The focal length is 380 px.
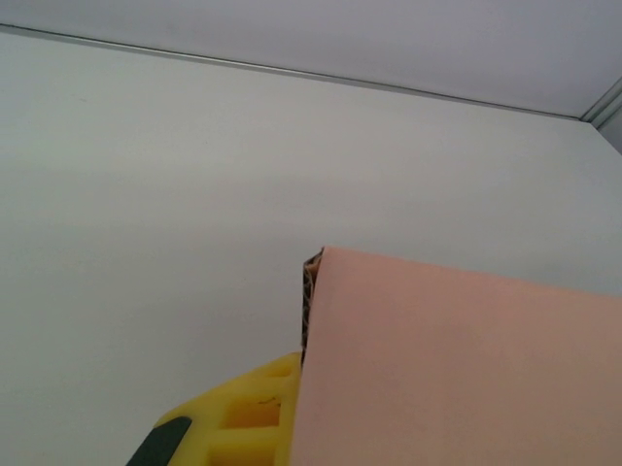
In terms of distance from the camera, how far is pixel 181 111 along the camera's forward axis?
369mm

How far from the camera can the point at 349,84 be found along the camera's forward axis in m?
0.507

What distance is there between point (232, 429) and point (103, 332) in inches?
7.49

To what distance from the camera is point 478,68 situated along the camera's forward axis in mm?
557

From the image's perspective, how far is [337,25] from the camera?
0.465 metres

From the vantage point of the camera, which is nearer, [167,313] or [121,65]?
[167,313]

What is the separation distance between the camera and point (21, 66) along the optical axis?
0.341 m

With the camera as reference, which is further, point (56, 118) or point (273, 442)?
point (56, 118)

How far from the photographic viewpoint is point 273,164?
35.9cm

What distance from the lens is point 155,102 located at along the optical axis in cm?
36.5

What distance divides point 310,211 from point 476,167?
0.827 ft

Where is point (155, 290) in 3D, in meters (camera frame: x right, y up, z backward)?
(-0.100, -0.038, -0.248)

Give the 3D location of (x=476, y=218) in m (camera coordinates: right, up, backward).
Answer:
(0.177, 0.015, -0.401)

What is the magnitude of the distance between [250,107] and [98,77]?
0.482ft

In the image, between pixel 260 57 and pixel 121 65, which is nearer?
pixel 121 65

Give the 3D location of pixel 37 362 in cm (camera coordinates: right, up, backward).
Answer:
(-14.6, -7.0, -20.3)

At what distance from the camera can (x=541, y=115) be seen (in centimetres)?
64.7

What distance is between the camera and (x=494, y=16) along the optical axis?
499mm

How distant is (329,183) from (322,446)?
1.034 feet

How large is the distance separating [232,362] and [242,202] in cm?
13.5

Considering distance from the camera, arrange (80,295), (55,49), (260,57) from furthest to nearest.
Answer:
1. (260,57)
2. (55,49)
3. (80,295)

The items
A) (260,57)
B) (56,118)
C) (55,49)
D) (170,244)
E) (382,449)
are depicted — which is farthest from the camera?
(260,57)

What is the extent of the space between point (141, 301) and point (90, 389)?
5.7cm
